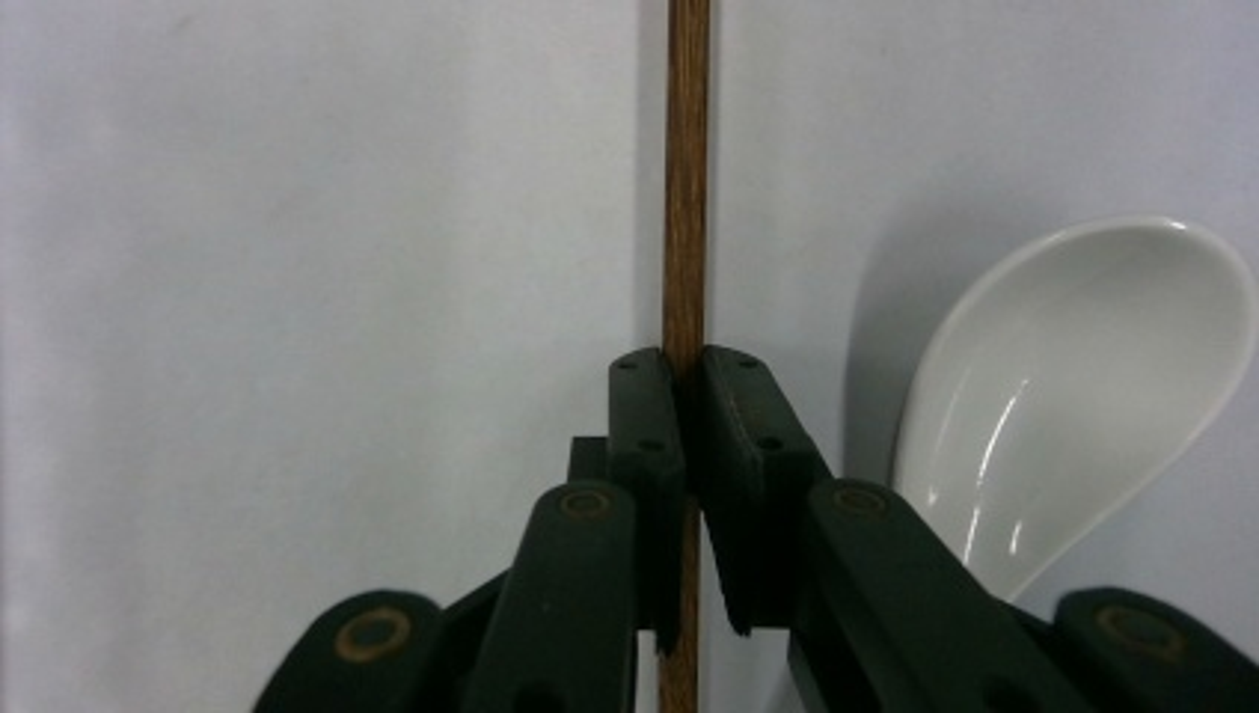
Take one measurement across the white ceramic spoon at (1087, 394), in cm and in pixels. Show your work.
True size ≈ 4.8 cm
Endpoints: (981, 281), (1160, 472)
Size in pixels = √((1160 - 981)² + (472 - 281)²) = 262 px
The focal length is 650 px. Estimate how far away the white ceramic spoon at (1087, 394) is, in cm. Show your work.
Depth = focal length · true size / size in pixels = 650 · 4.8 / 262 = 11.9 cm
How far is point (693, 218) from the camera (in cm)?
10.8
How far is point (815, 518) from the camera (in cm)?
6.5
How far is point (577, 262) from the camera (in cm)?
11.1
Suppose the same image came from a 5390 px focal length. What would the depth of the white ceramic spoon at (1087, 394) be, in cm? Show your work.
Depth = focal length · true size / size in pixels = 5390 · 4.8 / 262 = 98.7 cm
